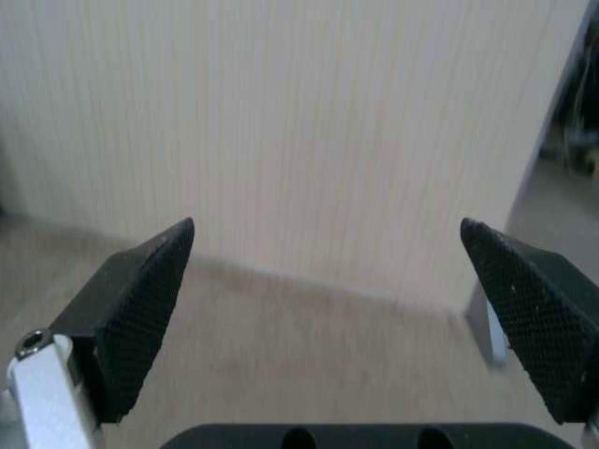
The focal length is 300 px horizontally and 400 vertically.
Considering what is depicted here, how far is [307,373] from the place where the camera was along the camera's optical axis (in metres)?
0.558

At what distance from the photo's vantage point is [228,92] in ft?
2.071

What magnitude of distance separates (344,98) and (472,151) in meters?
0.273

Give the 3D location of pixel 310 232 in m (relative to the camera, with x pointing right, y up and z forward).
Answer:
(0.023, -0.014, 0.739)

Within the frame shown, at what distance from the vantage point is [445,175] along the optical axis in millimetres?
645

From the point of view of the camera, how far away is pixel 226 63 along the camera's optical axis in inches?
23.95

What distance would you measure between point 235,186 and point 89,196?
39.0cm

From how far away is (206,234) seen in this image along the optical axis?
77.6 centimetres

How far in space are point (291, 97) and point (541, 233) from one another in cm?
115.6

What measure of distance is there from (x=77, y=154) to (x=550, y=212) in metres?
1.816

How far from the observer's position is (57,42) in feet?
2.068

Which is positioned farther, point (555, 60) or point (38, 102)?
point (38, 102)

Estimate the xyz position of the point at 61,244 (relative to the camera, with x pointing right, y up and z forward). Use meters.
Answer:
(-0.571, -0.036, 0.723)

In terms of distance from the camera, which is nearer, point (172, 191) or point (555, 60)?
point (555, 60)

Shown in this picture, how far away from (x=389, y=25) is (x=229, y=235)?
497 millimetres

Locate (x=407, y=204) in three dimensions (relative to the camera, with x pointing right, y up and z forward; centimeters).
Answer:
(23.7, 3.3, 68.1)

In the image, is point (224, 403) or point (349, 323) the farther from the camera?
point (349, 323)

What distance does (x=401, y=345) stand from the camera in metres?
0.642

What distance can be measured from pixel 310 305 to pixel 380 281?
0.647 feet

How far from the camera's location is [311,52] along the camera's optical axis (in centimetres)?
58.3

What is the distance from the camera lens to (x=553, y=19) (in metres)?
0.516
